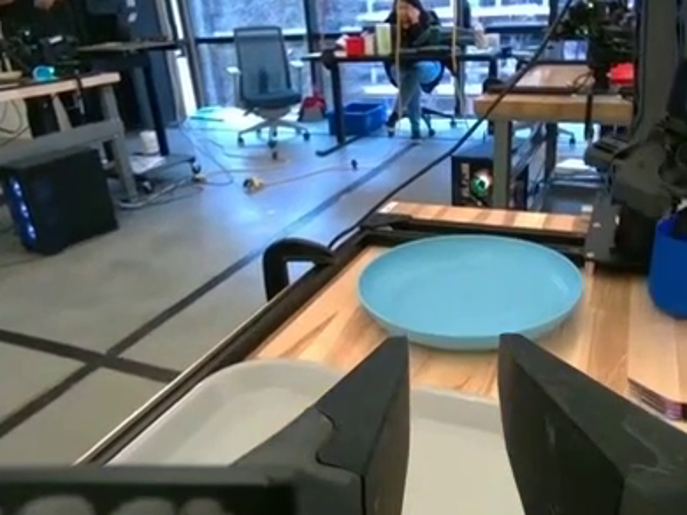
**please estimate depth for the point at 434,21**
481.0 centimeters

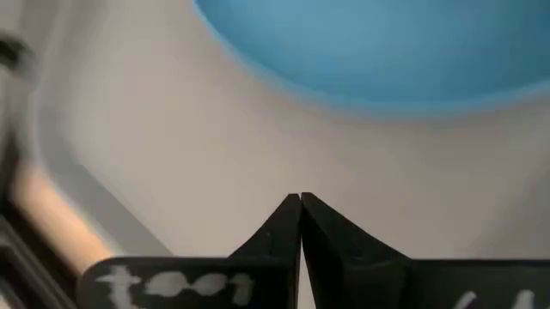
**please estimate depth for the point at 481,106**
13.5 centimeters

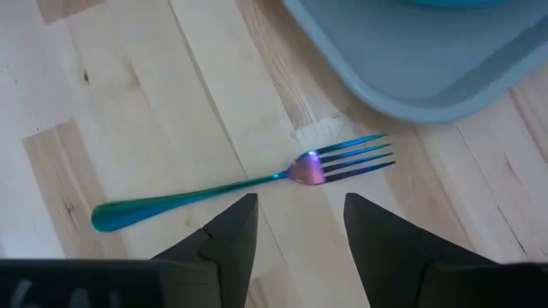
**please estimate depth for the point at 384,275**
7.5 centimeters

